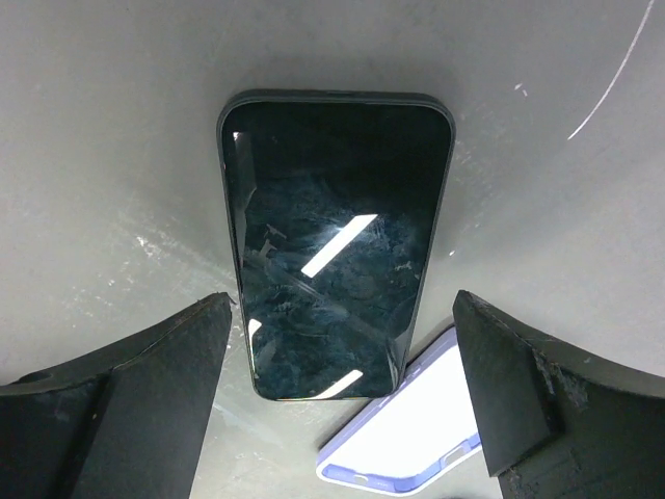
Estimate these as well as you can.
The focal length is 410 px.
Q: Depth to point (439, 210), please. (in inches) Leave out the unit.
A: 5.5
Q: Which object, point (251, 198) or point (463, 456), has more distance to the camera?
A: point (463, 456)
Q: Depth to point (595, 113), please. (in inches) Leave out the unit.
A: 4.9
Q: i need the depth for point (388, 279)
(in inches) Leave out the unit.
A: 6.1
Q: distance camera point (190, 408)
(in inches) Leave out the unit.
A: 4.4
